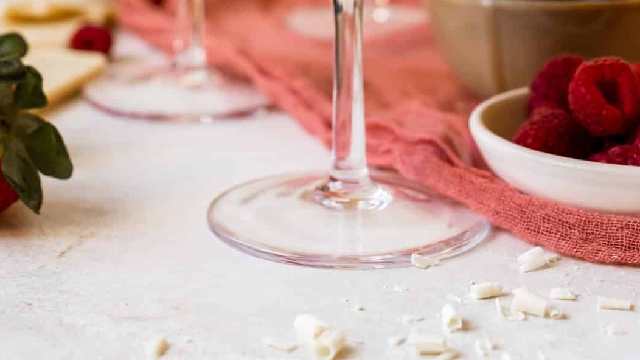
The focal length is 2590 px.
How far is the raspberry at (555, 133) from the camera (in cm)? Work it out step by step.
Edges: (520, 126), (597, 144)
True size ≈ 2.1 cm
Apparent size = √((597 − 520)² + (144 − 126)²) = 79 px
Depth = focal length × true size / apparent size = 2590 × 2.1 / 79 = 68.8 cm
